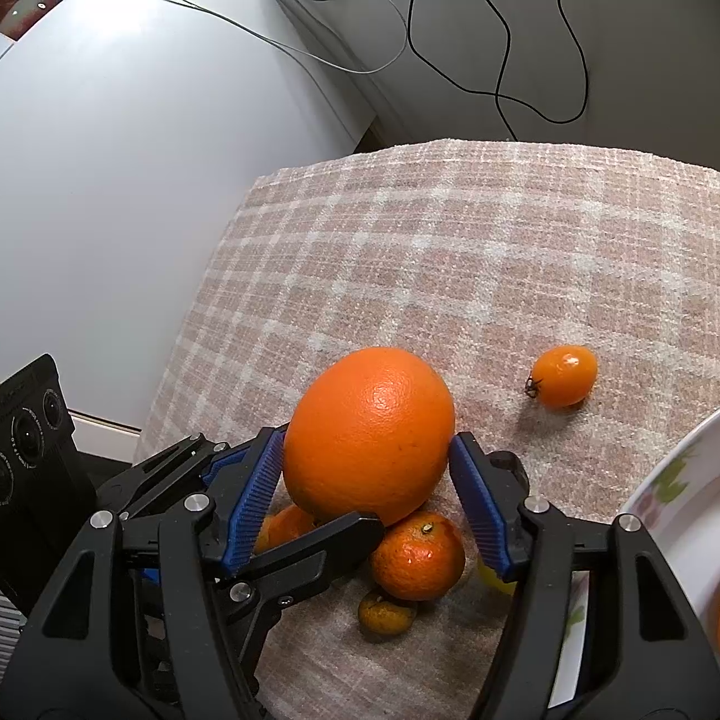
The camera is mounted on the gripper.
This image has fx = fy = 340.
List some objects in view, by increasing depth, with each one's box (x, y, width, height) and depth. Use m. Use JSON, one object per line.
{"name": "yellow fruit", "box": [476, 556, 41, 40], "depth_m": 0.104}
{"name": "orange fruit on plate", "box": [369, 511, 96, 90], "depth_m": 0.108}
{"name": "small brownish yellow fruit", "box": [358, 588, 60, 48], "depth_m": 0.112}
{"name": "orange cherry tomato", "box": [525, 345, 73, 63], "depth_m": 0.116}

